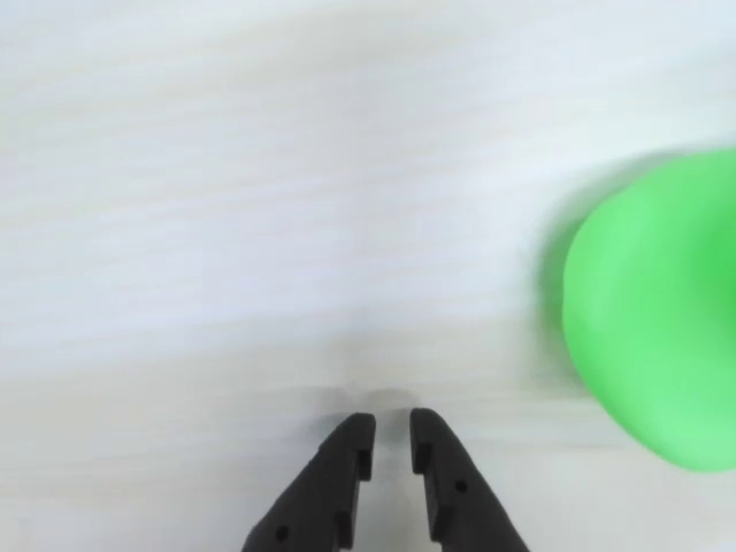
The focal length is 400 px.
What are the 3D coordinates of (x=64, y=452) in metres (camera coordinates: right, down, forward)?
(-0.084, 0.047, 0.125)

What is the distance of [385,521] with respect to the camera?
11.1 centimetres

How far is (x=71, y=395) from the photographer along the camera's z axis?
12.5 cm

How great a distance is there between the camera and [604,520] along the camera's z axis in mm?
103

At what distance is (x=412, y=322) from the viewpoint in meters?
0.11

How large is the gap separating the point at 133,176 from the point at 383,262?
3.18 inches

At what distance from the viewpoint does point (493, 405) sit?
10.6 cm

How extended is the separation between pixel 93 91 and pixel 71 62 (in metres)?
0.01

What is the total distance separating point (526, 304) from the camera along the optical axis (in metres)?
0.10

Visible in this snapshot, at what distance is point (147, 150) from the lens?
0.12 m

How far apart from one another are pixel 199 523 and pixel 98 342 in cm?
6.3

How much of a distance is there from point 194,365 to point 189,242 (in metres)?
0.04

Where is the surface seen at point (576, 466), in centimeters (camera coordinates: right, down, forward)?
(6.2, 4.2, 10.4)

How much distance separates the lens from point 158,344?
0.386 feet

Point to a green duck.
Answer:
[662,334]
